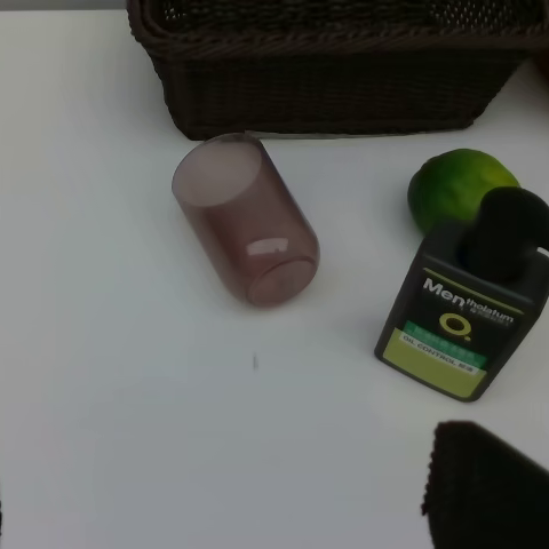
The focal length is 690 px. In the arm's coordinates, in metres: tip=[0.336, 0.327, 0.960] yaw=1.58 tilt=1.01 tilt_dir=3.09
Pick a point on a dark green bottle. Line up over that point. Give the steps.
Dark green bottle: pixel (463, 327)
Going straight down, the gripper lands: below the image
Gap right in the image ≈ 0.150 m
Gap up in the image ≈ 0.133 m
Image right, in the arm's axes = (cos(yaw), sin(yaw)) = (cos(1.58), sin(1.58)) = (-0.009, 1.000)
Image up, in the arm's axes = (-sin(yaw), cos(yaw)) = (-1.000, -0.009)
Move = gap right × image right + gap up × image up = 0.150 × (-0.009, 1.000) + 0.133 × (-1.000, -0.009) = (-0.134, 0.149) m
New position = tip + move = (0.336, 0.327) + (-0.134, 0.149) = (0.202, 0.476) m
Distance to move = √((-0.134)² + 0.149²) = 0.200 m
Lined up before the move (within 0.02 m)? 0.200 ≥ 0.02, so no
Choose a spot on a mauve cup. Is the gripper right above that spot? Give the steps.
Mauve cup: pixel (245, 224)
Going straight down, the gripper lands: below the image
Gap right in the image ≈ 0.048 m
Gap up in the image ≈ 0.212 m
Image right, in the arm's axes = (cos(yaw), sin(yaw)) = (cos(1.58), sin(1.58)) = (-0.009, 1.000)
Image up, in the arm's axes = (-sin(yaw), cos(yaw)) = (-1.000, -0.009)
Move = gap right × image right + gap up × image up = 0.048 × (-0.009, 1.000) + 0.212 × (-1.000, -0.009) = (-0.212, 0.046) m
New position = tip + move = (0.336, 0.327) + (-0.212, 0.046) = (0.124, 0.373) m
Distance to move = √((-0.212)² + 0.046²) = 0.217 m
Lined up (within 0.02 m)? 0.217 ≥ 0.02, so no
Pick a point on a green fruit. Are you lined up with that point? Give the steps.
Green fruit: pixel (456, 184)
Going straight down, the gripper lands: below the image
Gap right in the image ≈ 0.184 m
Gap up in the image ≈ 0.251 m
Image right, in the arm's axes = (cos(yaw), sin(yaw)) = (cos(1.58), sin(1.58)) = (-0.009, 1.000)
Image up, in the arm's axes = (-sin(yaw), cos(yaw)) = (-1.000, -0.009)
Move = gap right × image right + gap up × image up = 0.184 × (-0.009, 1.000) + 0.251 × (-1.000, -0.009) = (-0.253, 0.182) m
New position = tip + move = (0.336, 0.327) + (-0.253, 0.182) = (0.083, 0.509) m
Distance to move = √((-0.253)² + 0.182²) = 0.312 m
Lined up (within 0.02 m)? 0.312 ≥ 0.02, so no
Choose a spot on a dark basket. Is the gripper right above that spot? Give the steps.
Dark basket: pixel (336, 87)
Going straight down, the gripper lands: below the image
Gap right in the image ≈ 0.119 m
Gap up in the image ≈ 0.340 m
Image right, in the arm's axes = (cos(yaw), sin(yaw)) = (cos(1.58), sin(1.58)) = (-0.009, 1.000)
Image up, in the arm's axes = (-sin(yaw), cos(yaw)) = (-1.000, -0.009)
Move = gap right × image right + gap up × image up = 0.119 × (-0.009, 1.000) + 0.340 × (-1.000, -0.009) = (-0.341, 0.116) m
New position = tip + move = (0.336, 0.327) + (-0.341, 0.116) = (-0.005, 0.443) m
Distance to move = √((-0.341)² + 0.116²) = 0.360 m
Lined up (within 0.02 m)? 0.360 ≥ 0.02, so no
